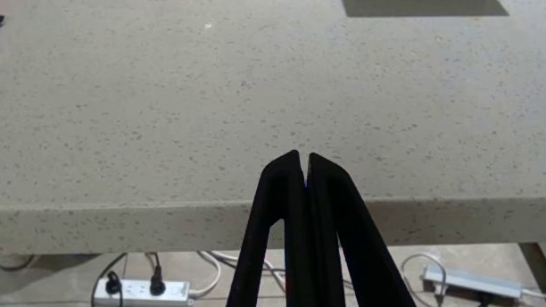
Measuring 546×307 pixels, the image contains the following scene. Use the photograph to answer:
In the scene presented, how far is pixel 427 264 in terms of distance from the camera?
4.724ft

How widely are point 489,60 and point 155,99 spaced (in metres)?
0.271

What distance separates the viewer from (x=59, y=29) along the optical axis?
0.518 meters

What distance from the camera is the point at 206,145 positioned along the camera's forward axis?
15.55 inches

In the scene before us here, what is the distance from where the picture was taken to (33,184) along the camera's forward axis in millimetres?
362

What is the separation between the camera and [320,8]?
56.0 centimetres

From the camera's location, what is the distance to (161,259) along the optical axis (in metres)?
1.441

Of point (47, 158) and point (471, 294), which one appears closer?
point (47, 158)

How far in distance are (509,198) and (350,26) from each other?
233 millimetres

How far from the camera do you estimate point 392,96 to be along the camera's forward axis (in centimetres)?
44.4

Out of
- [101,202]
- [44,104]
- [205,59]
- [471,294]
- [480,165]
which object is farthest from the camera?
[471,294]

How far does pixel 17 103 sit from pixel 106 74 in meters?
0.072

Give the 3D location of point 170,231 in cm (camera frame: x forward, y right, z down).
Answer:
(36.1, -6.5, 4.9)

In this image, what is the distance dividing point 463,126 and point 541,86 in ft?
0.287

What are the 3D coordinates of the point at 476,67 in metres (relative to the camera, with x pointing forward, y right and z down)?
(0.477, 0.163, -0.068)

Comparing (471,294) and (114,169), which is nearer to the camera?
(114,169)

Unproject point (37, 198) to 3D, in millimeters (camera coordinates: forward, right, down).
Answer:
(352, -146, 28)

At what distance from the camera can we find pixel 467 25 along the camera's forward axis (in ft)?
1.752

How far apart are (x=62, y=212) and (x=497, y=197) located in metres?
0.268

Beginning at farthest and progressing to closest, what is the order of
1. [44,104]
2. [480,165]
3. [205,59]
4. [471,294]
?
[471,294] > [205,59] > [44,104] > [480,165]

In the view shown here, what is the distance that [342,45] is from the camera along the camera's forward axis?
50.2 centimetres

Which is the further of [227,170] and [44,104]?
[44,104]

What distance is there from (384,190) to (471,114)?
10.9 centimetres
